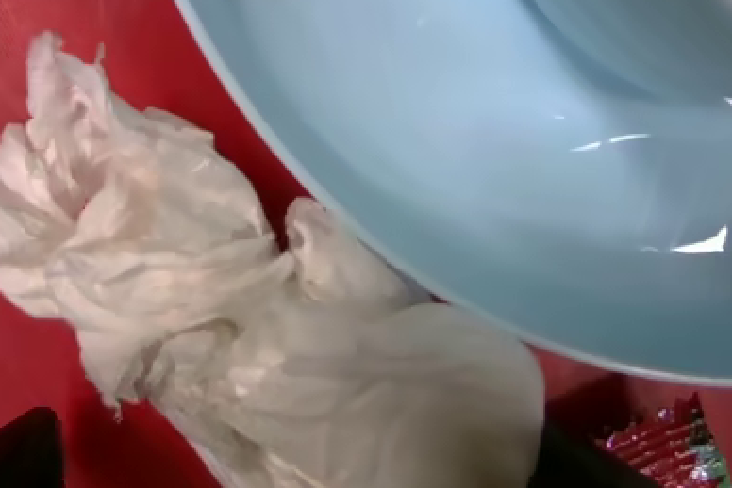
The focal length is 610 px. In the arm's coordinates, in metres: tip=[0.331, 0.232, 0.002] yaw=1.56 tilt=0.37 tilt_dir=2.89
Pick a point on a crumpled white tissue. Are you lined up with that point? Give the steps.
Crumpled white tissue: at (316, 370)
Going straight down, the gripper lands at: (289, 439)
Gap right in the picture ≈ 0.004 m
Gap up in the picture ≈ 0.014 m
Picture right, in the arm's axes = (cos(yaw), sin(yaw)) = (cos(1.56), sin(1.56)) = (0.011, 1.000)
Picture up, in the arm's axes = (-sin(yaw), cos(yaw)) = (-1.000, 0.011)
Move = gap right × picture right + gap up × picture up = 0.004 × (0.011, 1.000) + 0.014 × (-1.000, 0.011) = (-0.014, 0.004) m
Target = tip + move = (0.331, 0.232) + (-0.014, 0.004) = (0.317, 0.236) m
Length of the move = √((-0.014)² + 0.004²) = 0.015 m
Lined up (within 0.02 m)? 0.015 < 0.02, so yes
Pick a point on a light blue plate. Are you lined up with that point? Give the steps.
Light blue plate: at (449, 161)
Going straight down, the gripper lands at: (289, 439)
Gap right in the picture ≈ 0.027 m
Gap up in the picture ≈ 0.043 m
Picture right, in the arm's axes = (cos(yaw), sin(yaw)) = (cos(1.56), sin(1.56)) = (0.011, 1.000)
Picture up, in the arm's axes = (-sin(yaw), cos(yaw)) = (-1.000, 0.011)
Move = gap right × picture right + gap up × picture up = 0.027 × (0.011, 1.000) + 0.043 × (-1.000, 0.011) = (-0.043, 0.027) m
Target = tip + move = (0.331, 0.232) + (-0.043, 0.027) = (0.288, 0.259) m
Length of the move = √((-0.043)² + 0.027²) = 0.051 m
Lined up (within 0.02 m)? 0.051 ≥ 0.02, so no
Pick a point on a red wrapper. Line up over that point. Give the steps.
Red wrapper: at (655, 455)
Going straight down, the gripper lands at: (289, 439)
Gap right in the picture ≈ 0.067 m
Gap up in the picture ≈ -0.009 m
Picture right, in the arm's axes = (cos(yaw), sin(yaw)) = (cos(1.56), sin(1.56)) = (0.011, 1.000)
Picture up, in the arm's axes = (-sin(yaw), cos(yaw)) = (-1.000, 0.011)
Move = gap right × picture right + gap up × picture up = 0.067 × (0.011, 1.000) + (-0.009) × (-1.000, 0.011) = (0.010, 0.067) m
Target = tip + move = (0.331, 0.232) + (0.010, 0.067) = (0.341, 0.299) m
Length of the move = √(0.010² + 0.067²) = 0.068 m
Lined up already (within 0.02 m)? 0.068 ≥ 0.02, so no
